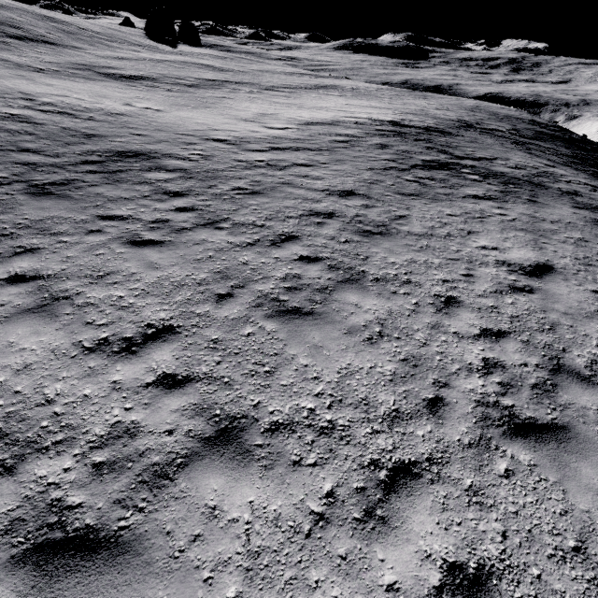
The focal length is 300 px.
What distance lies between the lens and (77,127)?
13.3 meters

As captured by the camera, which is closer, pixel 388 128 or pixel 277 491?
pixel 277 491

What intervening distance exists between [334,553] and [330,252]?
5.86 meters

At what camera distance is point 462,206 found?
1111cm

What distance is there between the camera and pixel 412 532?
10.7 feet

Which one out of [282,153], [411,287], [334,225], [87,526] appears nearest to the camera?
[87,526]

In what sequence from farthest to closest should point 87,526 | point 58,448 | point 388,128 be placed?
point 388,128
point 58,448
point 87,526

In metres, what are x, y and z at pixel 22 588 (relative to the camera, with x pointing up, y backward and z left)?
(-2.59, -2.68, 2.47)

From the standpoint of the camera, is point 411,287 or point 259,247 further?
point 259,247

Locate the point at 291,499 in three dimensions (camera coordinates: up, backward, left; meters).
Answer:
(-2.27, -3.38, 0.09)

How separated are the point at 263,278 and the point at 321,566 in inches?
187

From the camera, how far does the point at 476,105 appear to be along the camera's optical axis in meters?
36.7

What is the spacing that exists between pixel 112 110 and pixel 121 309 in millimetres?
16928

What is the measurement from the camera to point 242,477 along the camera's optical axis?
351cm

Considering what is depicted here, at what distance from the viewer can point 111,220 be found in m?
7.78

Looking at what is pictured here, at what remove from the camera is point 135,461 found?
11.6 feet

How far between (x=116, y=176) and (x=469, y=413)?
460 inches

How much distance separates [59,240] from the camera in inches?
271

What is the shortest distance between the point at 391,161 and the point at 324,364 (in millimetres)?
13011

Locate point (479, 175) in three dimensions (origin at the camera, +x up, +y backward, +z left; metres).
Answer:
(6.18, -14.92, -9.02)

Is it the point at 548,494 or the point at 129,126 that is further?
the point at 129,126

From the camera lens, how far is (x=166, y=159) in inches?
456

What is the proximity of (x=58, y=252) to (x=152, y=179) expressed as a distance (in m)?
4.57
